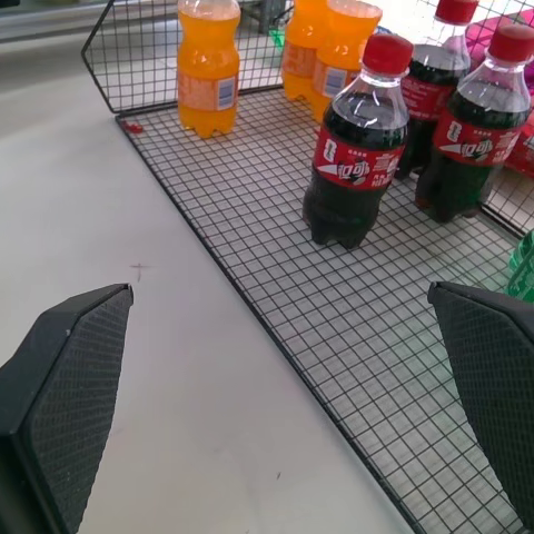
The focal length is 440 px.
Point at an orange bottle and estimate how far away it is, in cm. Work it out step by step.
Pixel: (208, 56)
Endpoints: (178, 68), (238, 69)
Span in pixels = sqrt((238 - 178)^2 + (69 - 68)^2) = 60 px
True span: about 5.9 cm
Distance from the camera = focal length * true span / span in pixels = 440 * 5.9 / 60 = 43.3 cm
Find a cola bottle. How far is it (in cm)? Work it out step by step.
Pixel: (364, 128)
Endpoints: (336, 240), (387, 34)
Span in pixels = sqrt((387 - 336)^2 + (240 - 34)^2) = 212 px
True span: about 15.2 cm
Distance from the camera = focal length * true span / span in pixels = 440 * 15.2 / 212 = 31.5 cm
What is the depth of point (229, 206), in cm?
39.6
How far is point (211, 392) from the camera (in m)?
0.269
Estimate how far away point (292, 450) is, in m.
0.249
